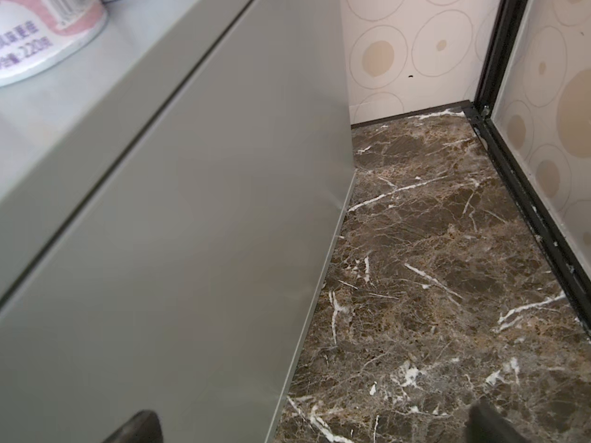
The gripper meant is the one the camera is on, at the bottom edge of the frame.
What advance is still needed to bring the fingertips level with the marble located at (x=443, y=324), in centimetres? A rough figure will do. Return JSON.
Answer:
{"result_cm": 25}
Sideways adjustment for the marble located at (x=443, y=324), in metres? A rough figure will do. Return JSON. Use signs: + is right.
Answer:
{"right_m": 0.17}
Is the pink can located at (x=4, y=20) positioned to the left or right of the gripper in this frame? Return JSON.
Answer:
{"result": "left"}
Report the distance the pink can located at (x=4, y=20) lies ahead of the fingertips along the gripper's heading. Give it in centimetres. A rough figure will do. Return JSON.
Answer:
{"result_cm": 9}
